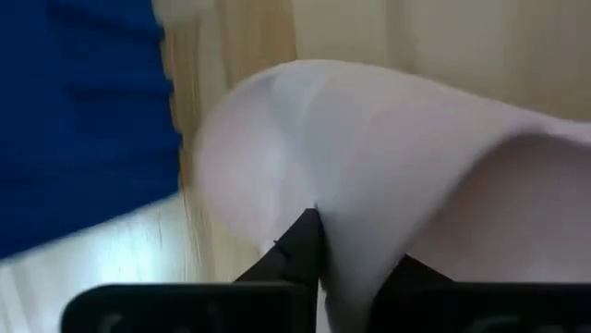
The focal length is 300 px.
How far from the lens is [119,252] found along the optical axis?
0.720ft

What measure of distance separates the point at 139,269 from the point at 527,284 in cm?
23.7

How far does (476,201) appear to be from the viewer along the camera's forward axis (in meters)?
0.131

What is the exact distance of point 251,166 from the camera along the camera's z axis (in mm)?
168

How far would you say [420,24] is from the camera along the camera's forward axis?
13.1 cm

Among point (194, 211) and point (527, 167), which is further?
point (194, 211)

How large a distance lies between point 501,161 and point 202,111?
15.2 cm

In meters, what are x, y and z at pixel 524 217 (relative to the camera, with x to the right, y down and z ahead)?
(0.096, 0.021, 0.126)

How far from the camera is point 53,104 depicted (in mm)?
125

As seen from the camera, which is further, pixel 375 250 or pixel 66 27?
pixel 66 27

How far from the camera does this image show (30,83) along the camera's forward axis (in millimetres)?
117

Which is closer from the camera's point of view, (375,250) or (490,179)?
(375,250)

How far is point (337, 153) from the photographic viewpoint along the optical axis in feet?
0.336

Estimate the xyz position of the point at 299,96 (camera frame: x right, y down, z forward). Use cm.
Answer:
(0.1, -3.3, 13.8)

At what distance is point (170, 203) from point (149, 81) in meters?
0.076

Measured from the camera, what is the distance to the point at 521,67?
0.393ft

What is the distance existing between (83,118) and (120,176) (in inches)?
1.26

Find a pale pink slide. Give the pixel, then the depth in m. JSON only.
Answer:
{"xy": [369, 139], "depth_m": 0.093}
